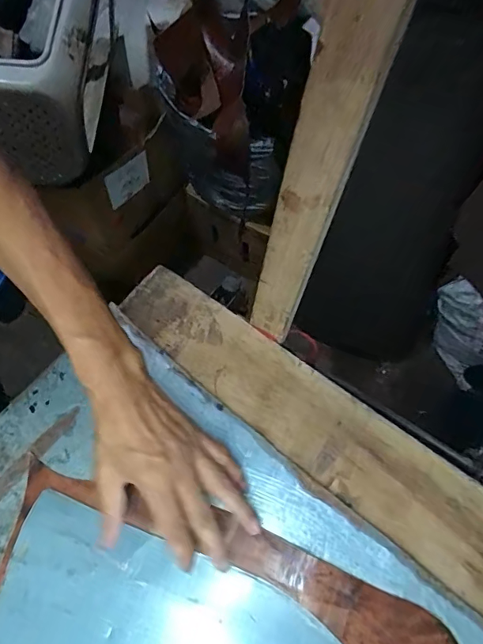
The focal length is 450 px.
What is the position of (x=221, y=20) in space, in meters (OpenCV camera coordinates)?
(-0.064, -0.828, 1.202)

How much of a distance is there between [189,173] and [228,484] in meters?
1.093

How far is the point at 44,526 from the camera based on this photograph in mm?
375

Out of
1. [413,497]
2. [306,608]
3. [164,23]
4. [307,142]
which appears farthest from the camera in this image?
[164,23]

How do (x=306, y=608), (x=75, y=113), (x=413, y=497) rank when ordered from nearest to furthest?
(x=306, y=608) < (x=413, y=497) < (x=75, y=113)

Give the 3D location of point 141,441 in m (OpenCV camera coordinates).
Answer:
(-0.081, 0.091, 0.346)

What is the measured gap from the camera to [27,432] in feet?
1.331

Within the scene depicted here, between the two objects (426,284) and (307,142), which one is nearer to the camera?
(307,142)

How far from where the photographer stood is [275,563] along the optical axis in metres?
0.381

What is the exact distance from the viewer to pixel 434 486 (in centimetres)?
42.5

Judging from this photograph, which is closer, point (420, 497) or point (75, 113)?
point (420, 497)

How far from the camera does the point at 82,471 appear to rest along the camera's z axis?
1.315 ft

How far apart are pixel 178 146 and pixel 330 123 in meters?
1.095

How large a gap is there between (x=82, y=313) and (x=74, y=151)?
0.765 m

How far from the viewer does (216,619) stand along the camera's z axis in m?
0.364

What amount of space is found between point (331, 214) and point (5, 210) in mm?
249

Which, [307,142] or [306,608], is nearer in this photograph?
[307,142]

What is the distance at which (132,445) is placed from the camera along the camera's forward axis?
34.5 centimetres

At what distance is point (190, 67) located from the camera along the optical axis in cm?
120.0

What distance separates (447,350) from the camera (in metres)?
1.394

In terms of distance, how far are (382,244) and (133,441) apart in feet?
3.673

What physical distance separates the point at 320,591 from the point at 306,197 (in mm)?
303

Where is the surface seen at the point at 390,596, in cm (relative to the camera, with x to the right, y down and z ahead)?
(11.0, 21.2, 38.0)
